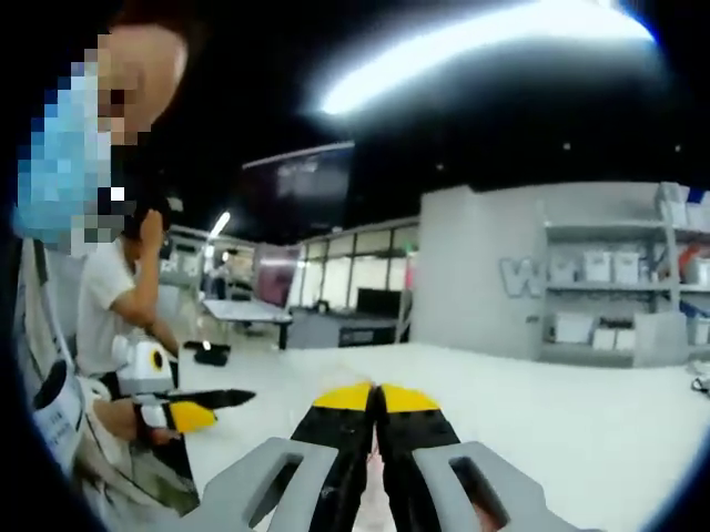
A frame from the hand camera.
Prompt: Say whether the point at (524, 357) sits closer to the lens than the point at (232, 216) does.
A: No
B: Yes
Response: A

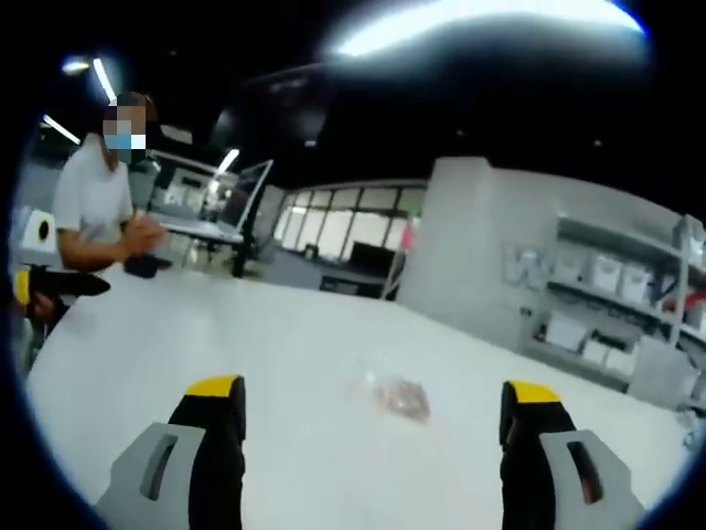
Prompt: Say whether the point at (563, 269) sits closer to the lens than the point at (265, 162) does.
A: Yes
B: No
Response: B

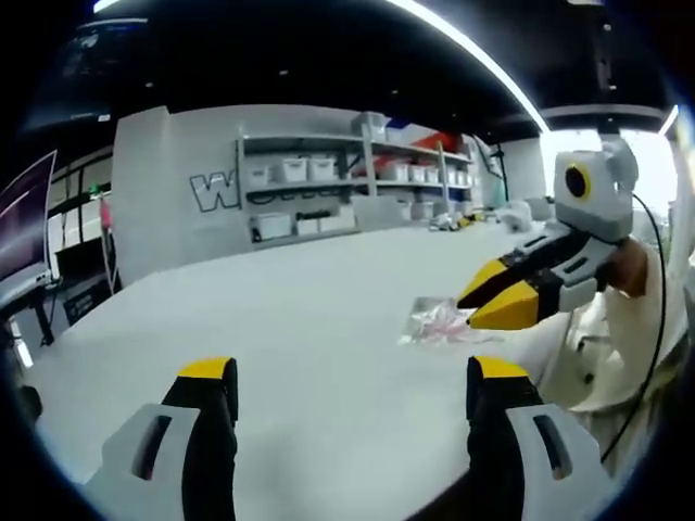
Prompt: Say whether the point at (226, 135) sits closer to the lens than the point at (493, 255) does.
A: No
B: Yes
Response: A

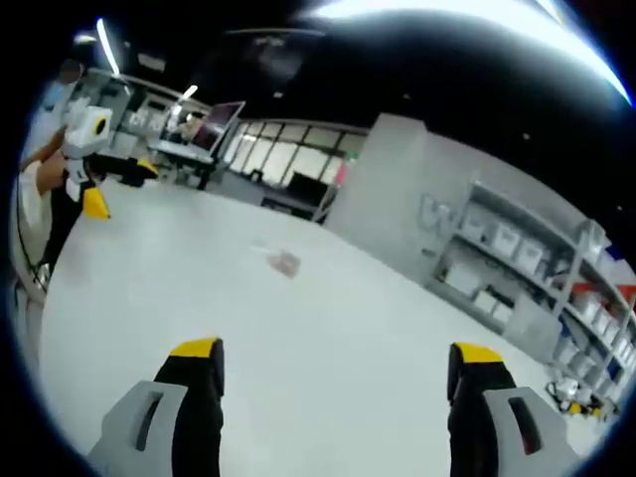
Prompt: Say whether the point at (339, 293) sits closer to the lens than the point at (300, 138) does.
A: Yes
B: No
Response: A

